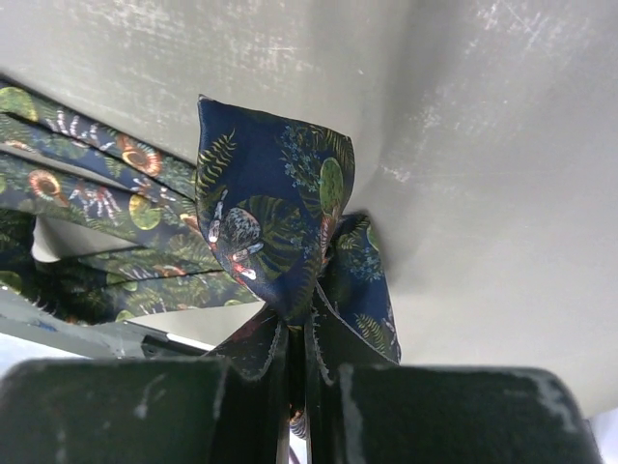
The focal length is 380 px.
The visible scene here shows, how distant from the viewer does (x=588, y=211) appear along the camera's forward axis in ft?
0.484

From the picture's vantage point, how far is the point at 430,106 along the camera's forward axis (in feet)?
0.428

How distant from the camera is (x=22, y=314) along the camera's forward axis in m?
0.366

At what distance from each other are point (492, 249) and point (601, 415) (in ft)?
0.672

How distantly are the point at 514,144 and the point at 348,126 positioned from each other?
6.0 centimetres

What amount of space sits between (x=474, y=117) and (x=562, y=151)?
34 millimetres

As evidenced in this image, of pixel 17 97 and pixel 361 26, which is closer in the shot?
pixel 361 26

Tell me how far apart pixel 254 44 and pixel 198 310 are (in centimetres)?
20.9

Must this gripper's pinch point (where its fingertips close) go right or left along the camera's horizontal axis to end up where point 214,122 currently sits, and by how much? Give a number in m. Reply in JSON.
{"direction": "left", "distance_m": 0.020}

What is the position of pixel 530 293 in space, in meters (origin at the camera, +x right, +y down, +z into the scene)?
(0.113, 0.029, 0.191)

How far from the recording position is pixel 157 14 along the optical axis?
0.127 m

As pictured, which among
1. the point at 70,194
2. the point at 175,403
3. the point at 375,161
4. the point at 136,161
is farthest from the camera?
the point at 70,194

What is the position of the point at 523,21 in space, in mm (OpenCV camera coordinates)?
(61, -60, 106)

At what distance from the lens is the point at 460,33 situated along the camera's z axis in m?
0.112

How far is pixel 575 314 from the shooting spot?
0.640 feet

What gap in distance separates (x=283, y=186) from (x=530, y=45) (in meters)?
0.085

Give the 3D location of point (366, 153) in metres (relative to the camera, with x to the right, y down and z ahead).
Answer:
(0.023, -0.032, 0.150)

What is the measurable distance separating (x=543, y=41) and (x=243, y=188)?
0.316 feet

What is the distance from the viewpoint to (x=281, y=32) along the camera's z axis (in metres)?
0.123

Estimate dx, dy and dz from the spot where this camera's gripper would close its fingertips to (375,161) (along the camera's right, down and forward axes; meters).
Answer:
(0.030, -0.050, 0.003)

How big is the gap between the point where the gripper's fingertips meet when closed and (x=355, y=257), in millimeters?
36

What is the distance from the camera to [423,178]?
153mm

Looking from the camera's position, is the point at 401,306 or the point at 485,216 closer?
the point at 485,216

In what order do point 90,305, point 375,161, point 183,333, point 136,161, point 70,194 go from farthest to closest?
point 183,333
point 90,305
point 70,194
point 136,161
point 375,161

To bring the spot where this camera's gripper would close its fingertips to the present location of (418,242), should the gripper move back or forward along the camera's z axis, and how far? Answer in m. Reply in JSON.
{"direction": "forward", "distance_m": 0.032}

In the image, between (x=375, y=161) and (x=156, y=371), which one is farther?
(x=375, y=161)

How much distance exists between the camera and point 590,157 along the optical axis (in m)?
0.131
